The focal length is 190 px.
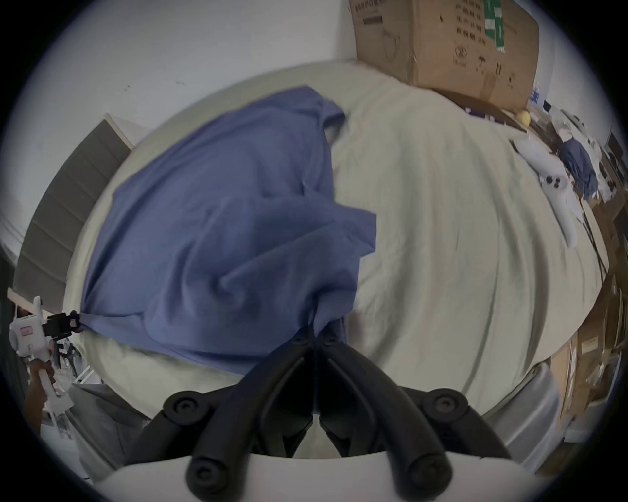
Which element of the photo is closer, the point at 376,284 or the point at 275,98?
the point at 376,284

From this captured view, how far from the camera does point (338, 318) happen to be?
0.368ft

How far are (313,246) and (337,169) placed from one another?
0.309 ft

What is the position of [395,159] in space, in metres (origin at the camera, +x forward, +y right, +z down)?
(0.176, 0.089, -0.101)

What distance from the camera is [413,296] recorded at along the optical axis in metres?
0.121

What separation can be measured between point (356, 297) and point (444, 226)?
0.321 feet

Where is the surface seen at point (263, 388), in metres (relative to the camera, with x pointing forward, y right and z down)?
(0.052, -0.018, 0.048)

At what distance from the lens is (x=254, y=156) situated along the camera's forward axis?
21.0 cm

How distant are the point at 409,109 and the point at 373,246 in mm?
278

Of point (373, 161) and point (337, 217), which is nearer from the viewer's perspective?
point (337, 217)

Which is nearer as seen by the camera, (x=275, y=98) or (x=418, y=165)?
(x=418, y=165)

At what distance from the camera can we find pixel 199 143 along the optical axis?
26.0 centimetres

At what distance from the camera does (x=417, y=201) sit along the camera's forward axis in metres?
0.149

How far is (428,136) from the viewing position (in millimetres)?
190

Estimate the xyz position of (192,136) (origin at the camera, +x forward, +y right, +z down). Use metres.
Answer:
(0.277, -0.245, -0.232)

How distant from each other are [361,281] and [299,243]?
57 millimetres

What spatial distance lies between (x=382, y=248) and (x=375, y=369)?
0.327 feet

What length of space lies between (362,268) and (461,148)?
0.736ft

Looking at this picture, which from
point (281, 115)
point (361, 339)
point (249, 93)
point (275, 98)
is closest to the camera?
point (361, 339)

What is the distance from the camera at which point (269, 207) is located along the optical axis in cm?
16.6

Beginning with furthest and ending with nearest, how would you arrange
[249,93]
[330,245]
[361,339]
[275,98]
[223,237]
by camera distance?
1. [249,93]
2. [275,98]
3. [223,237]
4. [330,245]
5. [361,339]

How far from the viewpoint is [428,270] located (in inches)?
4.87

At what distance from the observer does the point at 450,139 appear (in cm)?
18.4
